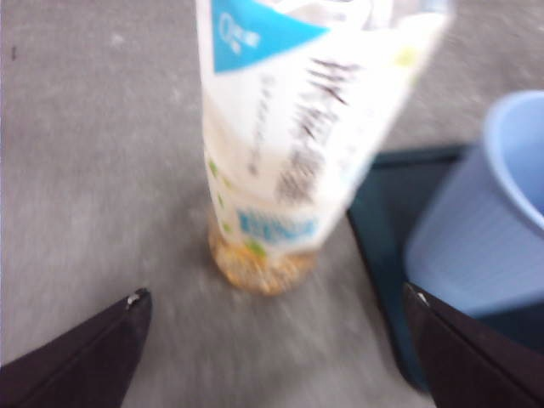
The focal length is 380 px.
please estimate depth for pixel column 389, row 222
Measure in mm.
255 mm
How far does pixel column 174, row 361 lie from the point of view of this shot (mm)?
202 mm
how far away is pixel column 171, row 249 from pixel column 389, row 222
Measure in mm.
141 mm
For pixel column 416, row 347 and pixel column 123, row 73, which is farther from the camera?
pixel column 123, row 73
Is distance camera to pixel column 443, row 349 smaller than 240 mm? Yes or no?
yes
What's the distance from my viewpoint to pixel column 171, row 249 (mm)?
233 mm
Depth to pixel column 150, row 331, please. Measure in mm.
208 mm
